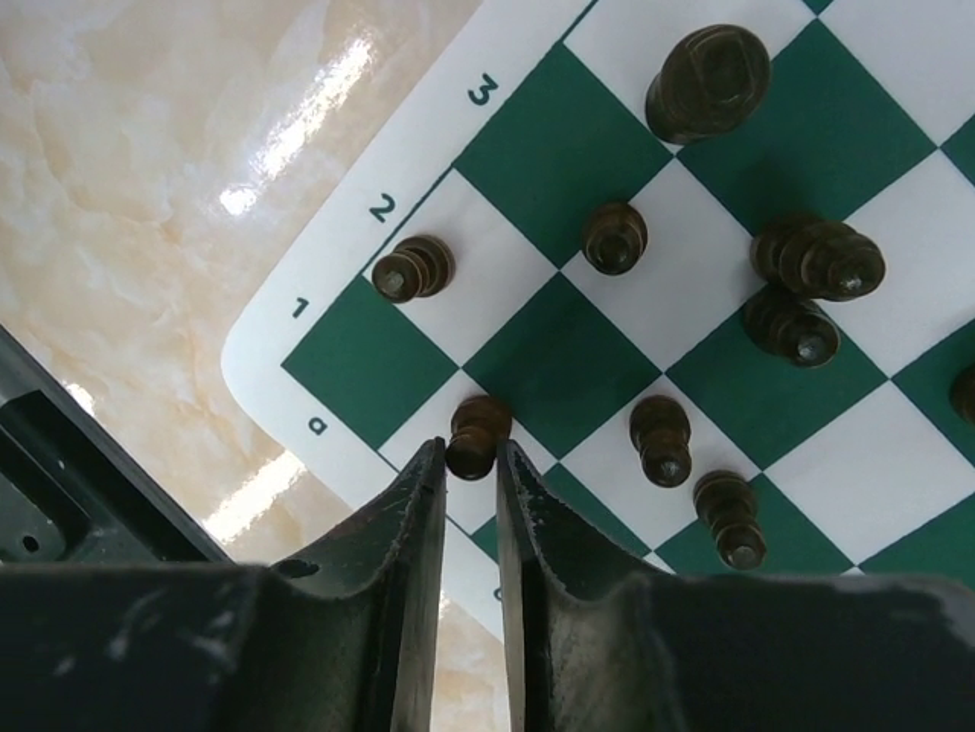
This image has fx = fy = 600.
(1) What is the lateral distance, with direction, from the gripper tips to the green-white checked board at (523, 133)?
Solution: right by 1.2 centimeters
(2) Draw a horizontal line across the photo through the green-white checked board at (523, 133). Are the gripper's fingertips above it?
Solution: no
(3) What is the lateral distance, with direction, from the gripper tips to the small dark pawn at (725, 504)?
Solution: right by 6.2 centimeters
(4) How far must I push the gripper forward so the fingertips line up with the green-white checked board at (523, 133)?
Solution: around 5.3 centimeters
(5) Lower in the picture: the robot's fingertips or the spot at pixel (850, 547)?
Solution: the spot at pixel (850, 547)
